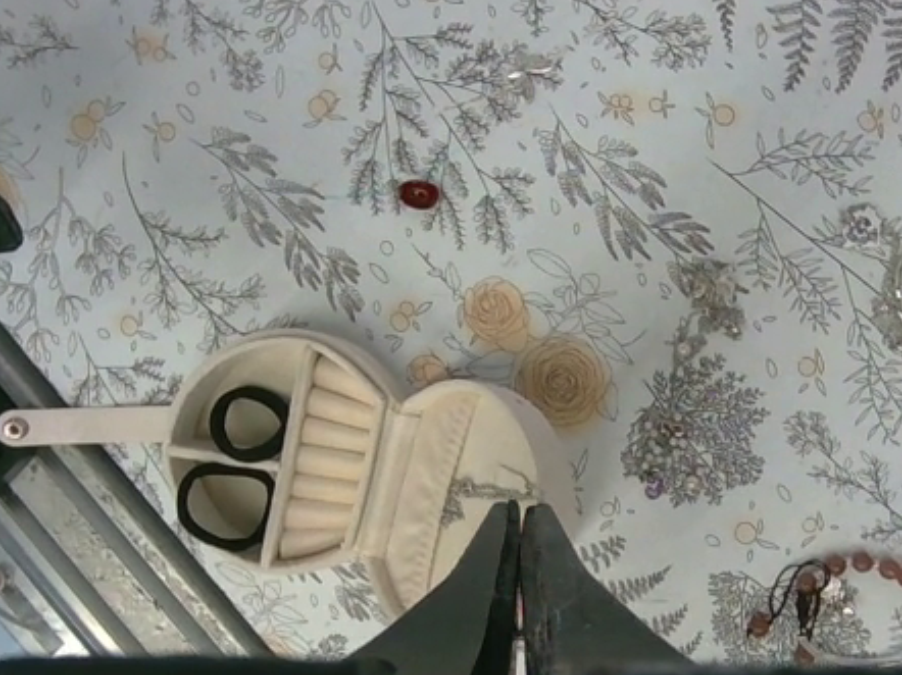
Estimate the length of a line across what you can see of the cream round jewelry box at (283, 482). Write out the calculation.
Actual span ≈ 9.9 cm
Edges: (257, 571), (327, 336)
Apparent span = √((327 - 257)² + (571 - 336)²) = 245 px
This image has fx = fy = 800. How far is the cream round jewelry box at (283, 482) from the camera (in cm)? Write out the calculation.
Depth = focal length × actual span / apparent span = 800 × 9.9 / 245 = 32.3 cm
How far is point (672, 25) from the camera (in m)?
0.324
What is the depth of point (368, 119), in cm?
34.5
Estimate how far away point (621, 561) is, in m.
0.339
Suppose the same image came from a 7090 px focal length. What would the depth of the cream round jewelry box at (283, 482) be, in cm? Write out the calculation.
Depth = focal length × actual span / apparent span = 7090 × 9.9 / 245 = 286.5 cm
